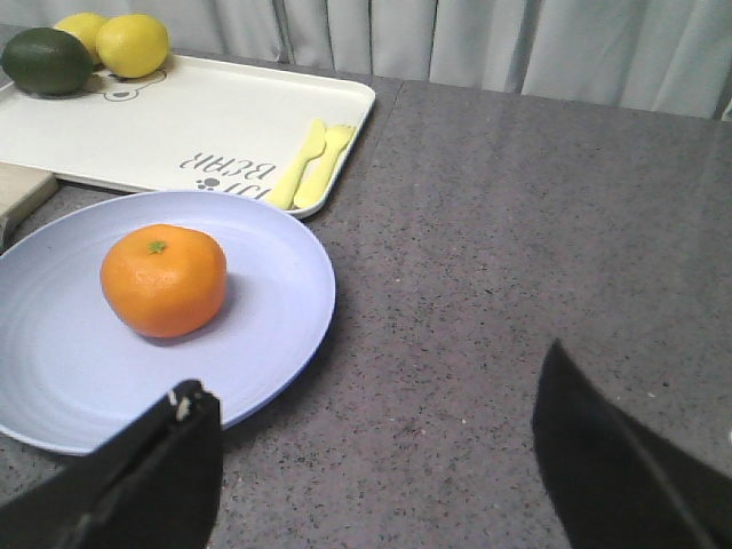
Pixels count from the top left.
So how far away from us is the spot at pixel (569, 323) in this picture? Somewhere near 39.6 cm.
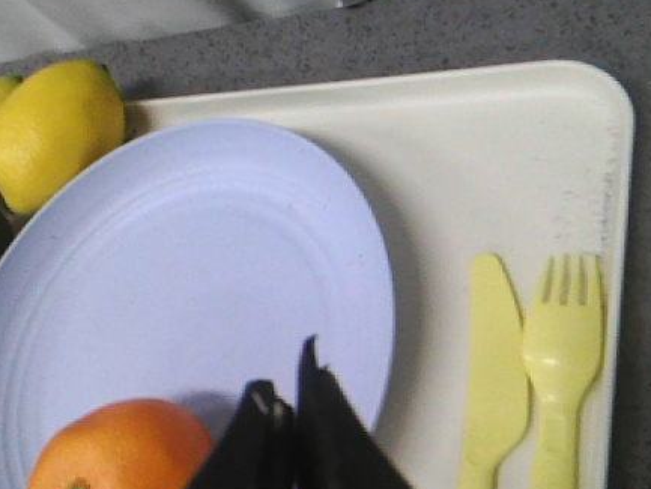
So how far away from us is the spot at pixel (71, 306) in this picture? Somewhere near 37.6 cm.
